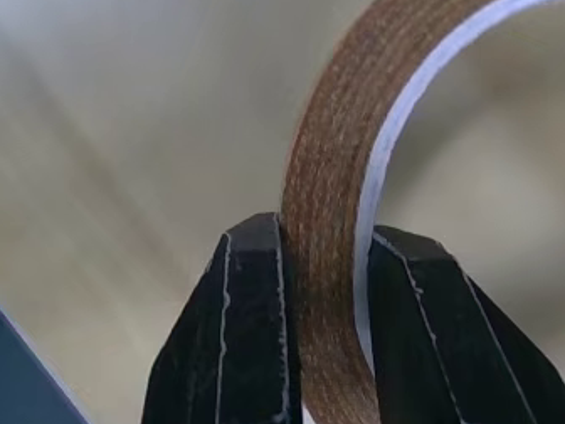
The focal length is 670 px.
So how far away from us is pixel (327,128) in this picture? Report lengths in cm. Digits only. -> 9.3
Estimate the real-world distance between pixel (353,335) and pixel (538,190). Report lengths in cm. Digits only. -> 5.5
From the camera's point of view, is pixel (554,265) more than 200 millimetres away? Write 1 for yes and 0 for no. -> 0
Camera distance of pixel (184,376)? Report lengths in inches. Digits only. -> 2.5
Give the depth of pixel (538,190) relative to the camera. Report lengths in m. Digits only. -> 0.128
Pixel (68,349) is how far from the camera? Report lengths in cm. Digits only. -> 13.2
